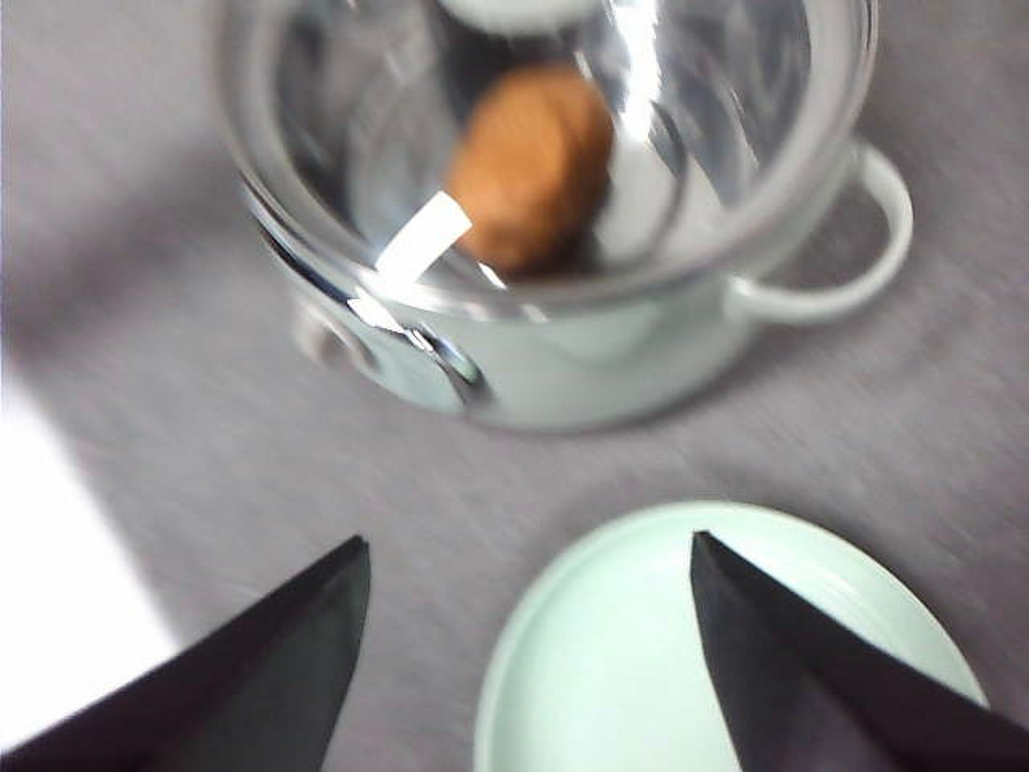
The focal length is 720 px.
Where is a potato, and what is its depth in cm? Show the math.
Position in the image: (531, 163)
Edge pixels: (481, 259), (582, 76)
Apparent size = sqrt((582 - 481)^2 + (259 - 76)^2) = 209 px
Real size: about 8.8 cm
Depth = focal length * real size / apparent size = 720 * 8.8 / 209 = 30.3 cm
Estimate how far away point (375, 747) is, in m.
0.32
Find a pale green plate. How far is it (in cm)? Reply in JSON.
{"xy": [643, 657], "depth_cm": 31.5}
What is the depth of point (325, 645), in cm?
10.1
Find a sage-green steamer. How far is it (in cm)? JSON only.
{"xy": [547, 324], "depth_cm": 23.9}
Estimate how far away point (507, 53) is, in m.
0.37
